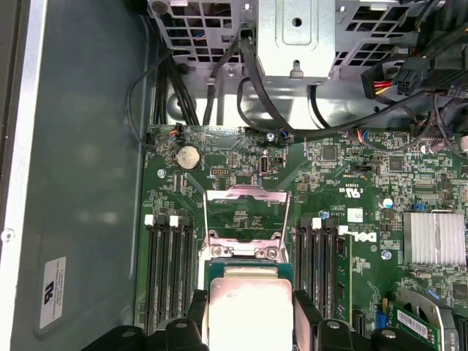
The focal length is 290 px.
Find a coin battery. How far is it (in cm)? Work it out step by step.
Position in the image: (189, 156)
Opposite edges: (179, 149), (197, 167)
Apparent size = sqrt((197 - 179)**2 + (167 - 149)**2) = 25 px
True size ~ 2.2 cm
Distance from the camera = focal length * true size / apparent size = 290 * 2.2 / 25 = 25.5 cm
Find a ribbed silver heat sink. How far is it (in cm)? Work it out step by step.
Position in the image: (433, 237)
Opposite edges: (433, 212), (433, 264)
Apparent size = 264 - 212 = 52 px
True size ~ 4.2 cm
Distance from the camera = focal length * true size / apparent size = 290 * 4.2 / 52 = 23.4 cm
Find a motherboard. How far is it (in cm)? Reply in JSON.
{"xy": [329, 183], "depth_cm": 25.1}
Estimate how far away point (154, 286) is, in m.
0.24
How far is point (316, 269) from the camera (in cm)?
24.1
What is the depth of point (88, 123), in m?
0.16
